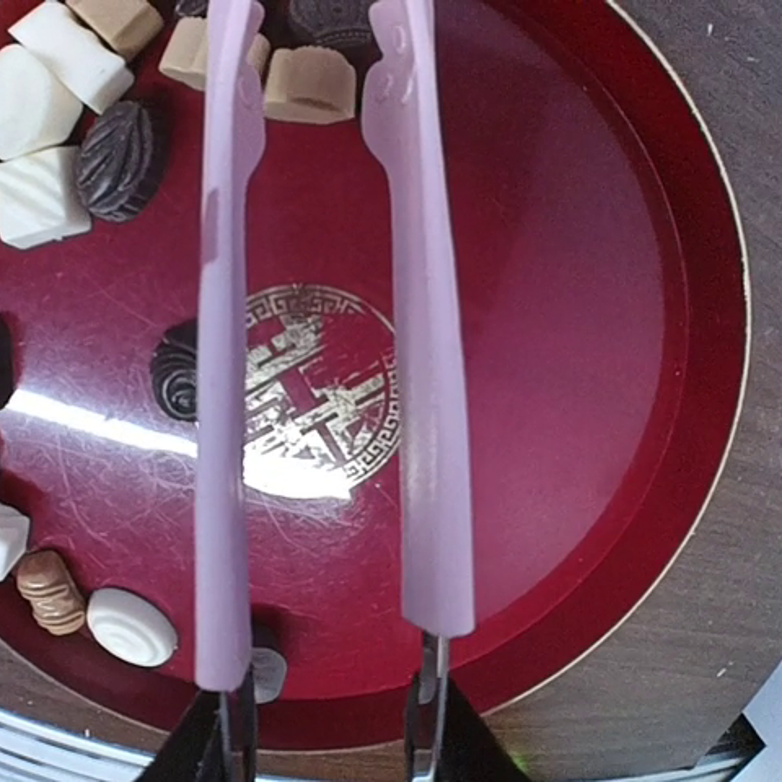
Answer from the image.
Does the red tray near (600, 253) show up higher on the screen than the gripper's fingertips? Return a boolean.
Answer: True.
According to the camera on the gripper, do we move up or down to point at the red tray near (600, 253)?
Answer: In the wrist camera image, pointing straight at the red tray requires the gripper to move up.
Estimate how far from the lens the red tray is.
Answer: The red tray appears at a camera distance of 16.2 cm.
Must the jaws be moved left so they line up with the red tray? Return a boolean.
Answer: false
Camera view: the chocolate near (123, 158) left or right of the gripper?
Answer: To reach the chocolate near (123, 158), the hand has to go left.
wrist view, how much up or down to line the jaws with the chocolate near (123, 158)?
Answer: In the eye-in-hand camera, the up/down gap between the gripper's aim and the chocolate near (123, 158) is 8.9 cm up.
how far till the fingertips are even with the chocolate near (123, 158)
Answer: To be level with the chocolate near (123, 158), the gripper must still advance 8.3 cm.
